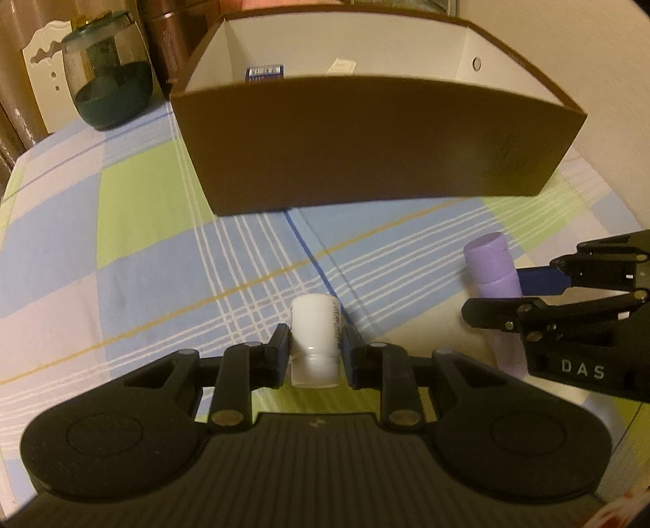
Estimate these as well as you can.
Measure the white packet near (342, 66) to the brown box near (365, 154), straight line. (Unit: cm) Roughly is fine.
19
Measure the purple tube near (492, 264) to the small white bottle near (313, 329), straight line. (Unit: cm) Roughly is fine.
11
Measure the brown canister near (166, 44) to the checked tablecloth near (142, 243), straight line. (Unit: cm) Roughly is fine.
27
